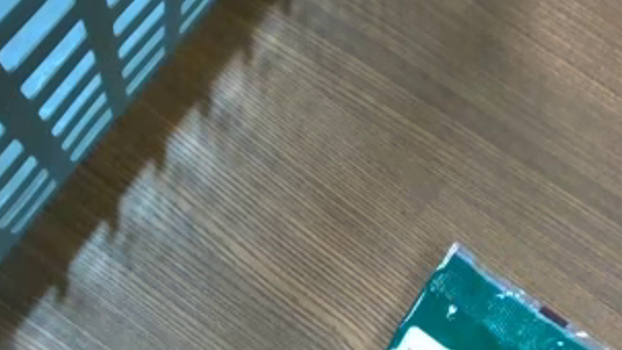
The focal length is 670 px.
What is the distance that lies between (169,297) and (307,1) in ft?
0.566

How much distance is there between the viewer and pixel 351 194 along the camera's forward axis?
340 millimetres

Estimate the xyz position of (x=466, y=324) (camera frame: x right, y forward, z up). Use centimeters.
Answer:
(7.4, 31.7, -7.0)

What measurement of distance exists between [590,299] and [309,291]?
5.61 inches

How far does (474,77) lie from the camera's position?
0.363m

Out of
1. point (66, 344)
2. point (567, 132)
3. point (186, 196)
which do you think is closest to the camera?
point (66, 344)

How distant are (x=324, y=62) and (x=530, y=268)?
0.496 feet

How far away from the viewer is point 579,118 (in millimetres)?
361

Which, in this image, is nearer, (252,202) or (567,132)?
(252,202)

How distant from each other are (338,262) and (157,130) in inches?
4.41

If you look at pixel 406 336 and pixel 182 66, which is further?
pixel 182 66

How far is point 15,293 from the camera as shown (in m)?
0.314

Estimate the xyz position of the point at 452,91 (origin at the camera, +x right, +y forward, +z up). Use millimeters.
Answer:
(77, 359, 46)

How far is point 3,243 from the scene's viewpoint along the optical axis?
0.264 m

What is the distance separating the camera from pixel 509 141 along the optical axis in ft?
1.163

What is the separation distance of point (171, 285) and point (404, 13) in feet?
0.625

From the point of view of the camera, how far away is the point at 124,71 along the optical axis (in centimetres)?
26.3

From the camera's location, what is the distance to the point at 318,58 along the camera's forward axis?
0.357 meters

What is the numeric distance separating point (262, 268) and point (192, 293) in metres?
0.035

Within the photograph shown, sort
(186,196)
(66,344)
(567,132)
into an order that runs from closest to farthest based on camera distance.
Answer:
1. (66,344)
2. (186,196)
3. (567,132)

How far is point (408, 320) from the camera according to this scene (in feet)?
1.040

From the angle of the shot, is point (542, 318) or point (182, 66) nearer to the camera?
point (542, 318)

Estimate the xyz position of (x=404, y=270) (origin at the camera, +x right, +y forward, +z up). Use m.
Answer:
(0.047, 0.332, -0.047)
